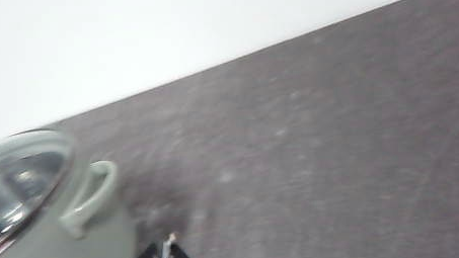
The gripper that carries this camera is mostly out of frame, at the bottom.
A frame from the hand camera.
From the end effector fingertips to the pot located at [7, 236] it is 22.5 centimetres.
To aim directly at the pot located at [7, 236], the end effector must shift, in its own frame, down.
